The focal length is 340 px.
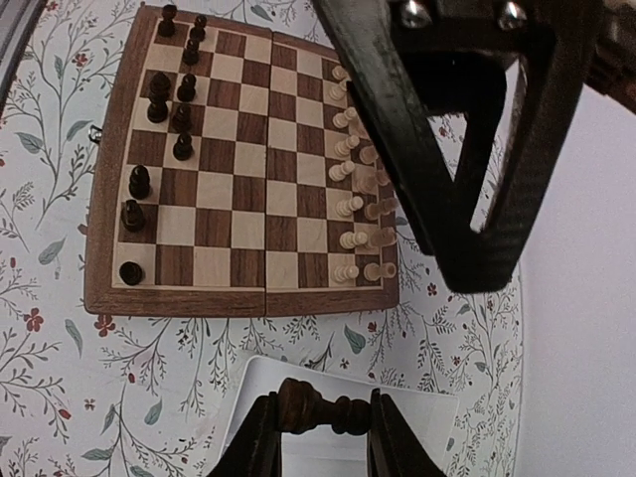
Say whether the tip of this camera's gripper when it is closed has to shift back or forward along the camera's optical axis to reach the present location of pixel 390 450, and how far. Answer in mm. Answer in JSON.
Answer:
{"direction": "back", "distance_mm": 27}

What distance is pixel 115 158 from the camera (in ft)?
0.74

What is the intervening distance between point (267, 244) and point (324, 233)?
55 mm

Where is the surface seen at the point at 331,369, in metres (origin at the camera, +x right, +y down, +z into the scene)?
(0.011, 0.130, 0.314)

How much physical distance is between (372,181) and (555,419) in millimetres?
527

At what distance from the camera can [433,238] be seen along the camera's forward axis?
0.07 metres

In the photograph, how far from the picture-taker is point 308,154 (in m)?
0.31

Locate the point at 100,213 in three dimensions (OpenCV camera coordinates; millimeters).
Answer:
(-163, -17, 216)

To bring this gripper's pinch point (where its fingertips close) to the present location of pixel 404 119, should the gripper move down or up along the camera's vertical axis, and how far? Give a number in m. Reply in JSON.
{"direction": "up", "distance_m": 0.076}

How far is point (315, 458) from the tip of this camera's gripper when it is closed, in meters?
0.26

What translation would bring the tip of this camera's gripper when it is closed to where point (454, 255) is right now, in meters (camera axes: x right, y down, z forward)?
(0.030, -0.048, -0.020)

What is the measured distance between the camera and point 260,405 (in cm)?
8.4

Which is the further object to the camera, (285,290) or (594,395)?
(594,395)

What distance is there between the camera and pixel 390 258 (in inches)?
13.25

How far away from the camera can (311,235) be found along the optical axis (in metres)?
0.30

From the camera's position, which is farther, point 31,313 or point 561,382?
point 561,382

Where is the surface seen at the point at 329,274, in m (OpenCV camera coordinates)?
(0.009, 0.034, 0.300)

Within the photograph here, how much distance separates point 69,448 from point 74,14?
409 mm

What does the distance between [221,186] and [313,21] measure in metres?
0.27

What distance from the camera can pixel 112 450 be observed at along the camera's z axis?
205 mm

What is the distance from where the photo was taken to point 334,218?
31.2 centimetres

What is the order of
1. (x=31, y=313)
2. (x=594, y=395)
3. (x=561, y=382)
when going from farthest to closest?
1. (x=561, y=382)
2. (x=594, y=395)
3. (x=31, y=313)

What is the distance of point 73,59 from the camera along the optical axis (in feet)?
0.76

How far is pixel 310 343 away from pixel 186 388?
0.12 m

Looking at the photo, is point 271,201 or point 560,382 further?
point 560,382

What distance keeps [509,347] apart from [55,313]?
1.921ft

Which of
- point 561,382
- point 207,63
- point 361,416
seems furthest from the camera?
point 561,382
